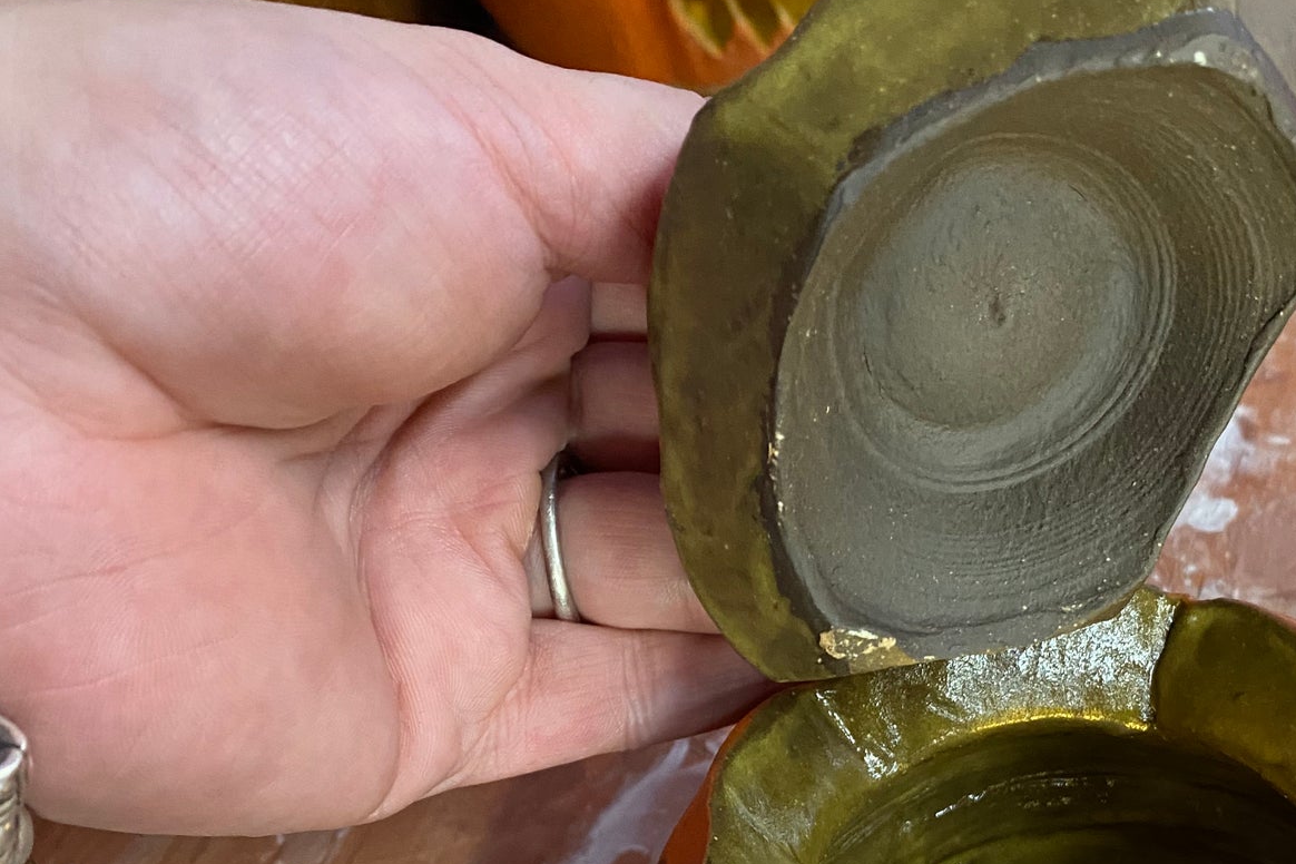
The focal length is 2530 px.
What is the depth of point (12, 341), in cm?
26.9
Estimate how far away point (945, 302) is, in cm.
25.7
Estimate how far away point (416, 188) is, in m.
0.270
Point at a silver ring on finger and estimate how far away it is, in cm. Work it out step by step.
Position in the image: (552, 542)
Edge pixels: (555, 457), (556, 617)
Size in the image = sqrt((556 - 555)^2 + (617 - 457)^2) = 160 px
Real size ≈ 2.1 cm
Distance = focal length * real size / size in the image = 2530 * 2.1 / 160 = 33.2 cm
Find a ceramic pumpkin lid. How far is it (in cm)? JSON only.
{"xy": [992, 274], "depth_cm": 25.8}
